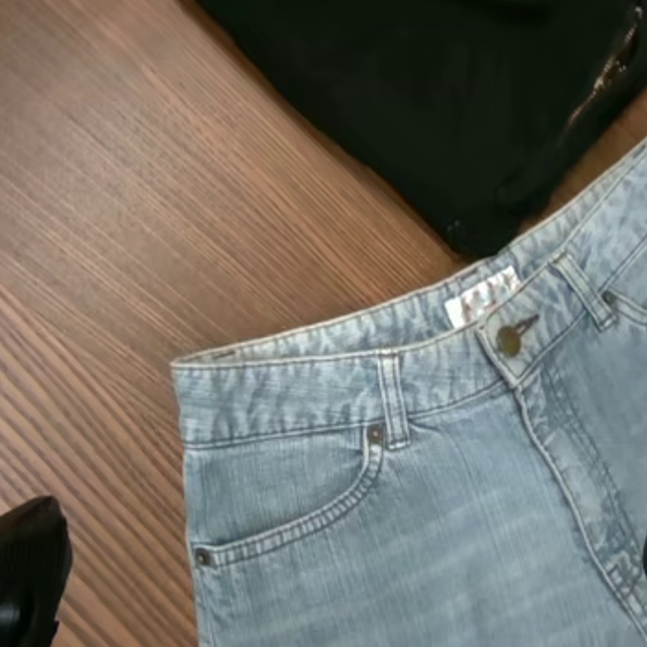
Query: To keep the metal button at (505,334) in the shot while discarding one half, left or right, which half goes?
Result: left
Query: Would the metal button at (505,334) mostly fit inside a crop of the image's right half?
Result: yes
Query: Is the strip of image to the left of the black garment at (445,74) wider than the strip to its right?
Result: yes
Query: Say the black garment at (445,74) is blown leftward. Does it drift toward the edge or the middle of the image?
Result: the middle
